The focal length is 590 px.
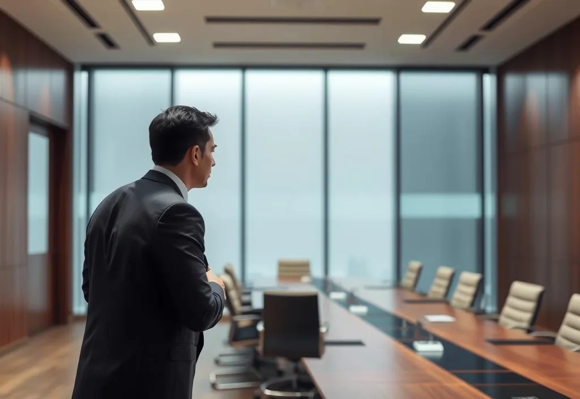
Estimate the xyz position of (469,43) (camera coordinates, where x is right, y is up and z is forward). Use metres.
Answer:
(2.44, 2.12, 8.05)

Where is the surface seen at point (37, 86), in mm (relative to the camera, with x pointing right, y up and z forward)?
(-3238, 1440, 7574)

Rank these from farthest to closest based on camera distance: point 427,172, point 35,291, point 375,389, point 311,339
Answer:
point 427,172, point 35,291, point 311,339, point 375,389

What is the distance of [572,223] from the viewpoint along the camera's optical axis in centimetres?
708

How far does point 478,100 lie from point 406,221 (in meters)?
2.25

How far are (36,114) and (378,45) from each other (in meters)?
4.59

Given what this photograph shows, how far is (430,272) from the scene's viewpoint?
942 cm

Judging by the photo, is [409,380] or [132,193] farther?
[409,380]

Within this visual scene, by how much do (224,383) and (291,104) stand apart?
518 cm

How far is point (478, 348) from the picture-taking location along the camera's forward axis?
359 centimetres

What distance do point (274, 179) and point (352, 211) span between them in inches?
52.1

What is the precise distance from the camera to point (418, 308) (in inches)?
213

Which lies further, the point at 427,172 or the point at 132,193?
the point at 427,172

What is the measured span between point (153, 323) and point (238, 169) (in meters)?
7.92

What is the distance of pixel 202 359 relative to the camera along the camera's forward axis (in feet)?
20.8

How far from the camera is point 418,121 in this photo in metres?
9.38

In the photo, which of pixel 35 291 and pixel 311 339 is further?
pixel 35 291

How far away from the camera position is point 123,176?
926 centimetres

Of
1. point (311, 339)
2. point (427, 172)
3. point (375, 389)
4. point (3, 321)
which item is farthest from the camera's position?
point (427, 172)

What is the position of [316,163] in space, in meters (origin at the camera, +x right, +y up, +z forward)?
(0.43, 0.57, 9.41)

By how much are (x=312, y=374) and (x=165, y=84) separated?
7186mm

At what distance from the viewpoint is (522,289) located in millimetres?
5078

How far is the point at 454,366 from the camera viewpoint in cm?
307
